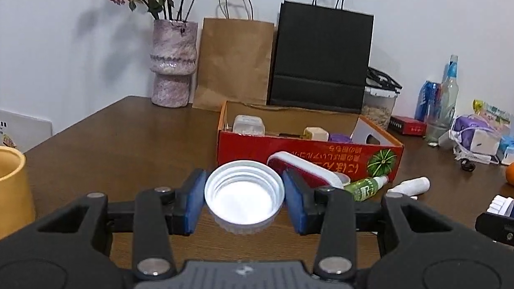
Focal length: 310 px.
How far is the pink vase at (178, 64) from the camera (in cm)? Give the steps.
Physical size ≈ 12.4 cm
Edge pixels: (151, 62), (196, 66)
Size in the image = √((196 − 151)² + (66 − 62)²) = 45 px
Distance from the camera = focal length × physical size ÷ size in the image = 310 × 12.4 ÷ 45 = 85.4 cm
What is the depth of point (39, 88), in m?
0.98
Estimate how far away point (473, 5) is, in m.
0.83
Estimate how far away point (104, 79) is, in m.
0.96
